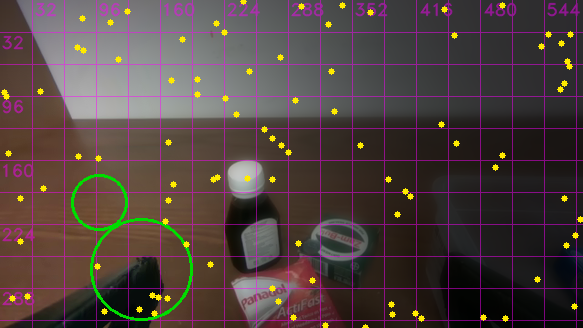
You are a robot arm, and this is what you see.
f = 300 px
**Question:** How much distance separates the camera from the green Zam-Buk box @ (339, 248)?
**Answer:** 28.2 cm

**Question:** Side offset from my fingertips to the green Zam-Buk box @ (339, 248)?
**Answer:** Right by 4.3 cm

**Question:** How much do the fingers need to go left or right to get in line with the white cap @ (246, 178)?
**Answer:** Left by 3.9 cm

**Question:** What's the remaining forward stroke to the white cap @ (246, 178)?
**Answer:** 14.2 cm

